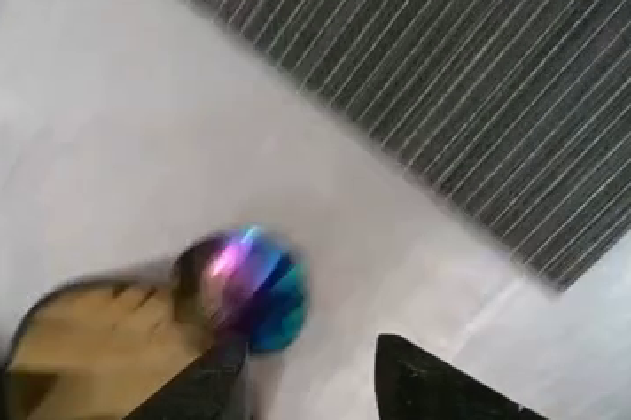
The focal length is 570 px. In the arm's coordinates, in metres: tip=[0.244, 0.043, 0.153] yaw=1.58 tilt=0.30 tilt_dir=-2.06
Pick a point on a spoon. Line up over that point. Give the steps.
Spoon: at (250, 284)
Spot straight below the gripper: (378, 227)
Offset right in the picture ≈ -0.060 m
Offset up in the picture ≈ -0.030 m
Picture right, in the arm's axes = (cos(yaw), sin(yaw)) = (cos(1.58), sin(1.58)) = (-0.009, 1.000)
Picture up, in the arm's axes = (-sin(yaw), cos(yaw)) = (-1.000, -0.009)
Move = offset right × picture right + offset up × picture up = -0.060 × (-0.009, 1.000) + (-0.030) × (-1.000, -0.009) = (0.031, -0.060) m
Goal = tip + move = (0.244, 0.043) + (0.031, -0.060) = (0.275, -0.017) m
Length of the move = √(0.031² + (-0.060)²) = 0.068 m
Already lined up (within 0.02 m)? 0.068 ≥ 0.02, so no
